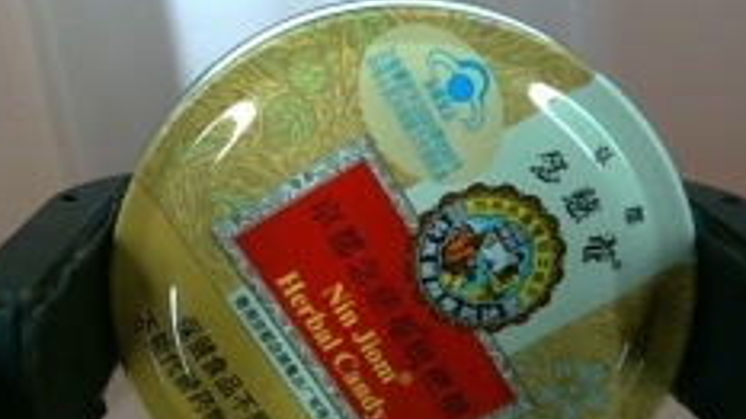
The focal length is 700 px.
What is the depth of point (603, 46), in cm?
18.1
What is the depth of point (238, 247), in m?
0.068
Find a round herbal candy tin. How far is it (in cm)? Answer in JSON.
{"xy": [405, 241], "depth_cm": 6.7}
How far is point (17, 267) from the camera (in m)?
0.069
